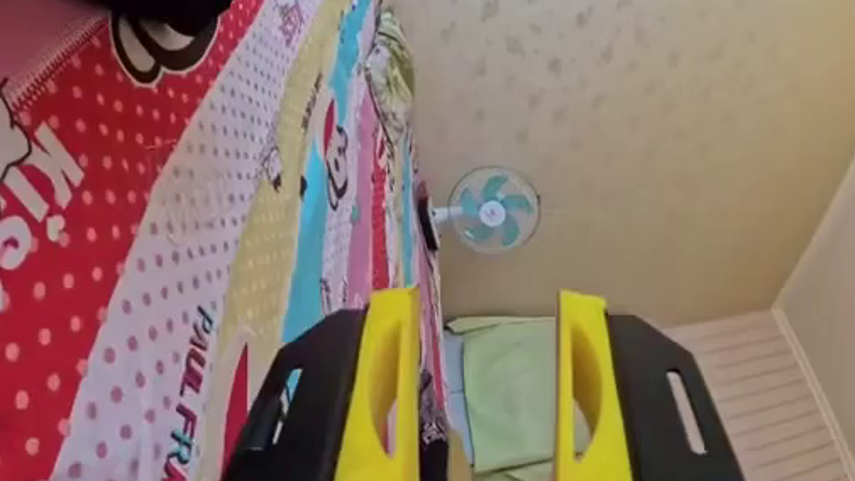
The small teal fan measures 41cm across.
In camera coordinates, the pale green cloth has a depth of 286cm.
